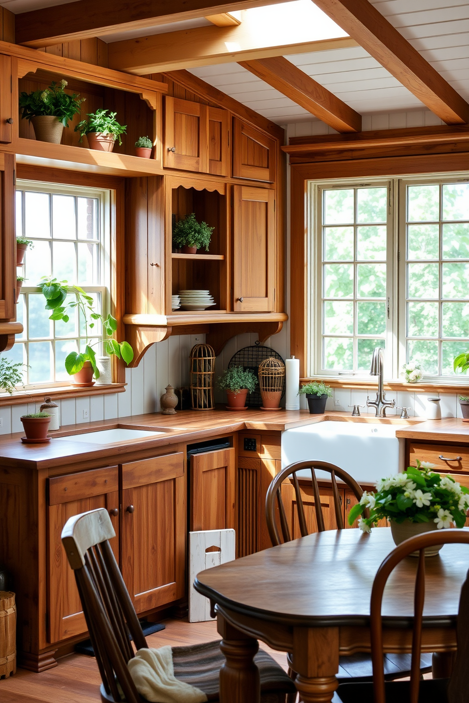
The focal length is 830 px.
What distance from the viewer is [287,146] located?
5.26 m

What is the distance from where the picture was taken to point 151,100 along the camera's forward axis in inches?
173

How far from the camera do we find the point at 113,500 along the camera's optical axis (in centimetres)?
388

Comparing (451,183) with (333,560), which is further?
(451,183)

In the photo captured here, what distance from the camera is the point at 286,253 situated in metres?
5.38

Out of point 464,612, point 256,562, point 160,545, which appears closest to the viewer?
point 464,612

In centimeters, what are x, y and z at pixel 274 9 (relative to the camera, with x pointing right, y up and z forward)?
(18, 152, 368)

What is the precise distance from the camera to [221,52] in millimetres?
3840

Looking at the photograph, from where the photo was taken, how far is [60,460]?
3.54 metres

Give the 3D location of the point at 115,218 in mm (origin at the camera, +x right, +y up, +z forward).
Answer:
(-667, 744, 4656)

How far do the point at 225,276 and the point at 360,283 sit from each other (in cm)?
89

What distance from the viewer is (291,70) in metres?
4.31

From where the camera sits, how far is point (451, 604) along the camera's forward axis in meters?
2.11

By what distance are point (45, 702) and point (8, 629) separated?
14.5 inches

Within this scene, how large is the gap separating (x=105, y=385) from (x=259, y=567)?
2.36m

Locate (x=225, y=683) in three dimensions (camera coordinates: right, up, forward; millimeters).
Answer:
(-24, -881, 2197)

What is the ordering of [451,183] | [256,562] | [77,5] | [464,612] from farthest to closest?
[451,183] → [77,5] → [256,562] → [464,612]

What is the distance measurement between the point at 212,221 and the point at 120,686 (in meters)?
3.30

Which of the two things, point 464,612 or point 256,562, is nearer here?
point 464,612

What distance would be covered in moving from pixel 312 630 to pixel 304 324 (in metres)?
3.43

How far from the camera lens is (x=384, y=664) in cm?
243

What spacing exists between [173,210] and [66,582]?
237cm
